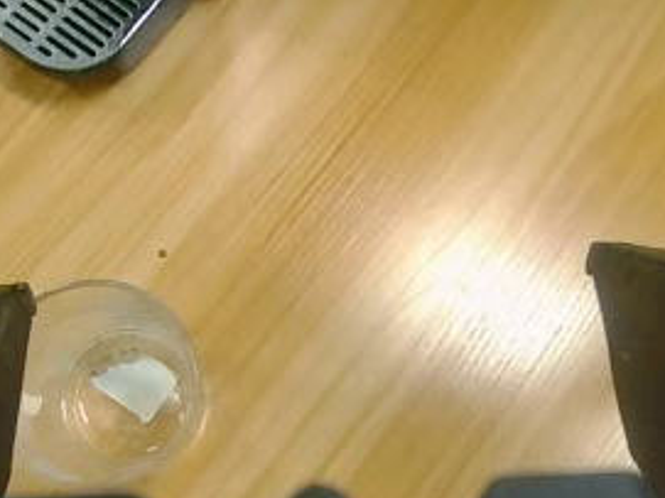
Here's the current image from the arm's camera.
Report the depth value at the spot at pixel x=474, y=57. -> The spot at pixel x=474, y=57 sits about 15.3 in away.
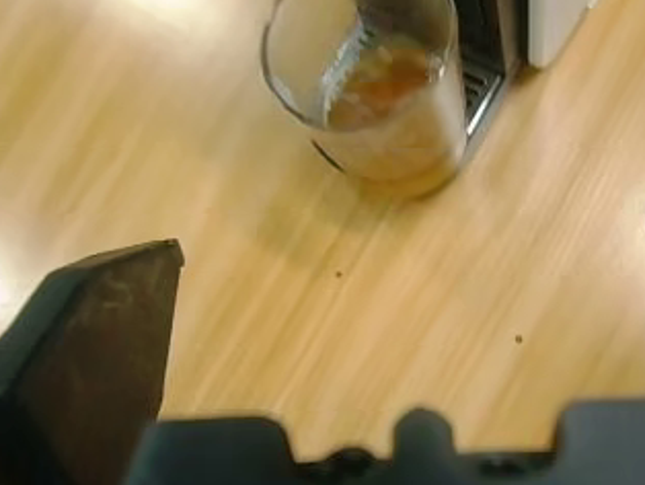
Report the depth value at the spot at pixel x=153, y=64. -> The spot at pixel x=153, y=64 sits about 15.4 in away.
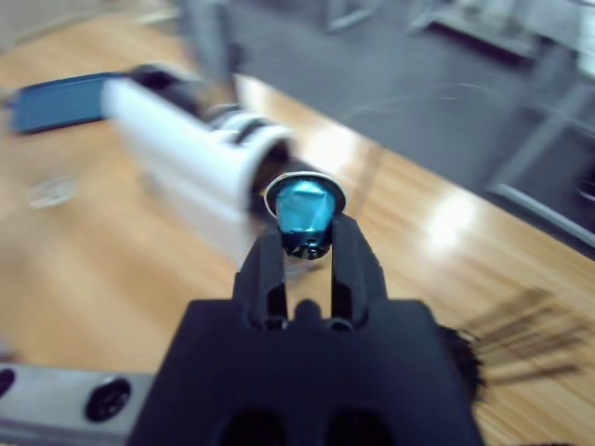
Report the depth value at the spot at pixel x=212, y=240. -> The spot at pixel x=212, y=240 sits about 16.8 in away.
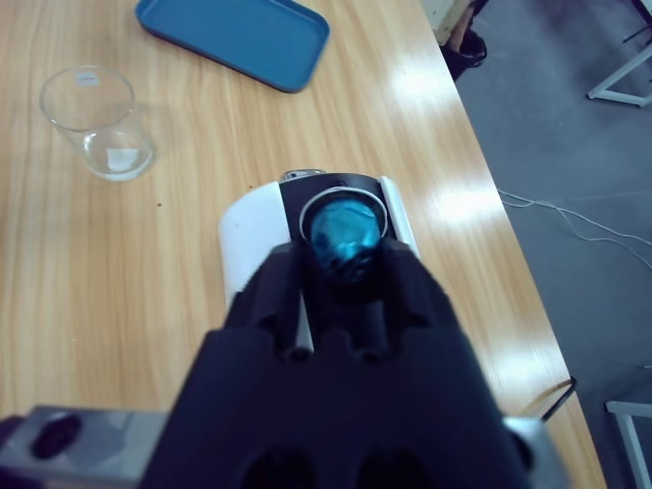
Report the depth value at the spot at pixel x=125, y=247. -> The spot at pixel x=125, y=247 sits about 11.9 in away.
